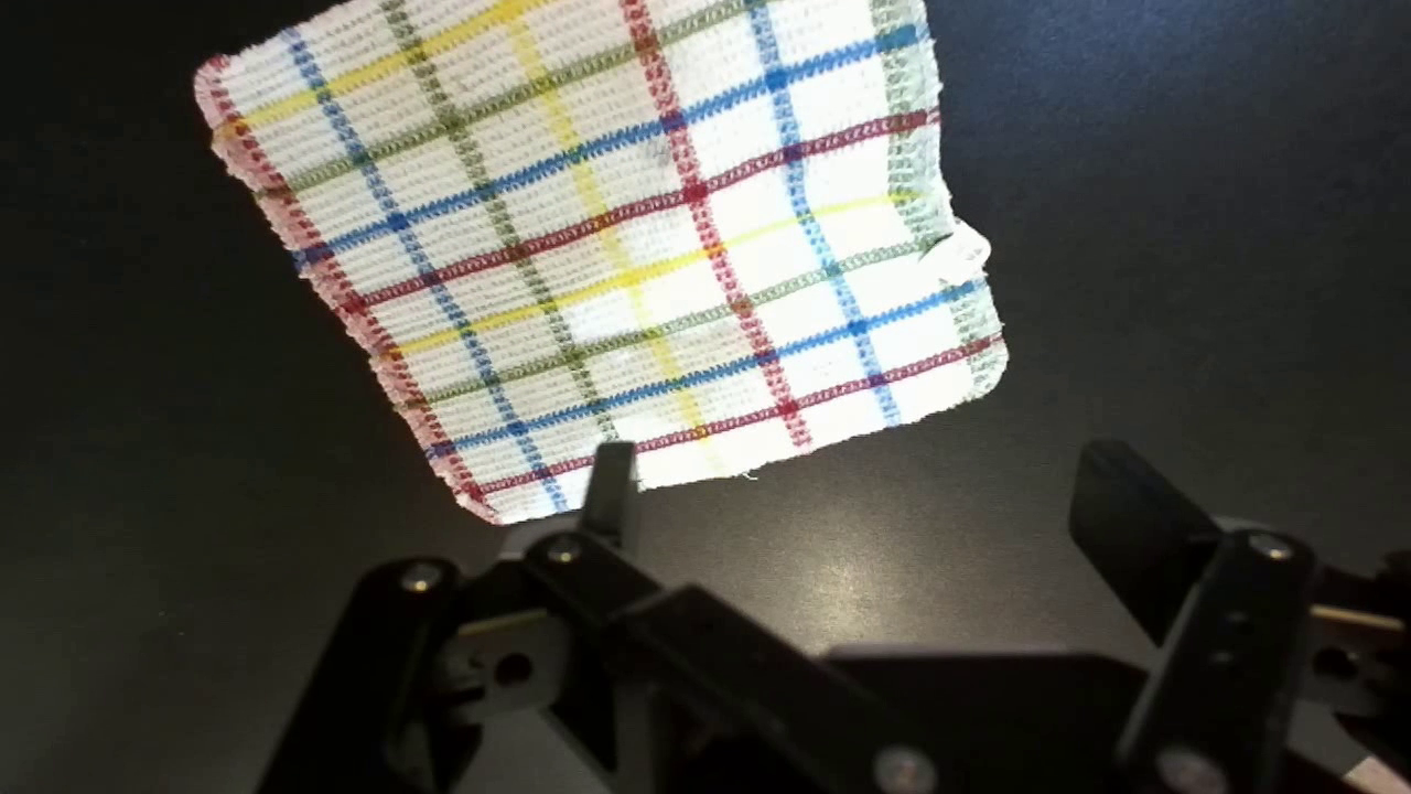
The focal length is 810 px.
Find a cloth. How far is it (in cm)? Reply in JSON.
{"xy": [604, 200], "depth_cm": 34.0}
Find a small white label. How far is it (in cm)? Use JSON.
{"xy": [957, 257], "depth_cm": 33.2}
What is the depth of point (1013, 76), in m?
0.304
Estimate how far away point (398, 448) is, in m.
0.419
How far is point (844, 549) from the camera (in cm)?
43.7
